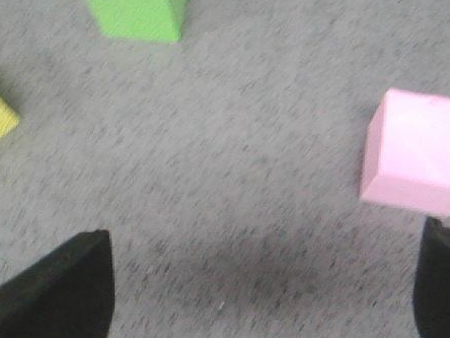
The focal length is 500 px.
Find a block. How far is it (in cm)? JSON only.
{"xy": [427, 145], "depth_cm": 30.4}
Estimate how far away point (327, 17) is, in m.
0.412
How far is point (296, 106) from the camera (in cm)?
38.1
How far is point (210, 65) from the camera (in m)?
0.394
